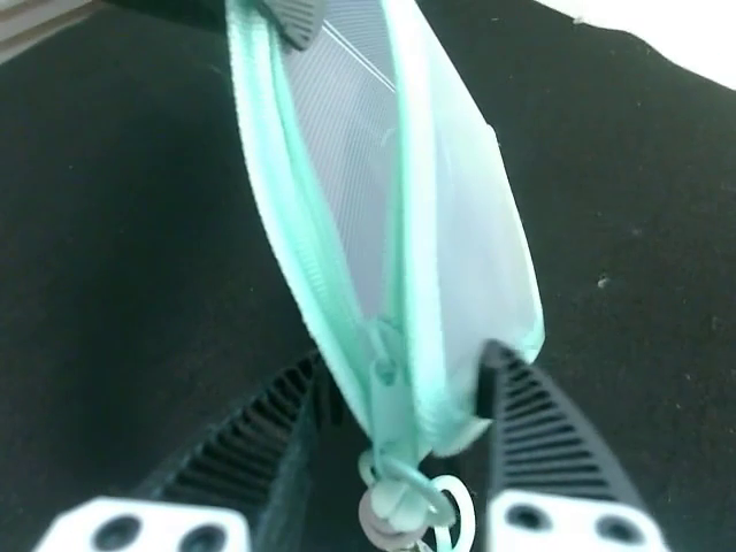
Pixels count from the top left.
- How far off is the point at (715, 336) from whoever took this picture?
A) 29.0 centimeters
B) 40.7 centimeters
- A)
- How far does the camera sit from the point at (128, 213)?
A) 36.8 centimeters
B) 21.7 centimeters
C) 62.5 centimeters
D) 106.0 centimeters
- A)
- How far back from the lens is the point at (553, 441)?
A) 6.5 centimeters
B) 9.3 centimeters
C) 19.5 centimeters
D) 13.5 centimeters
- B)
